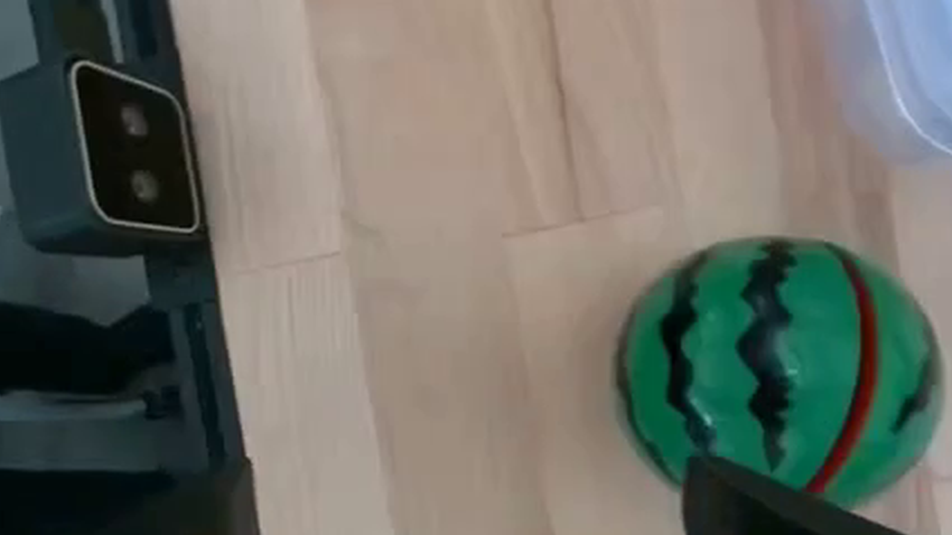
sideways move needed to align with the green striped ball located at (776, 370), in millimetres?
=> right 58 millimeters
If the gripper moves 11 millimeters in the direction it points, is it still short of the green striped ball located at (776, 370), or not? (yes/no)
=> yes
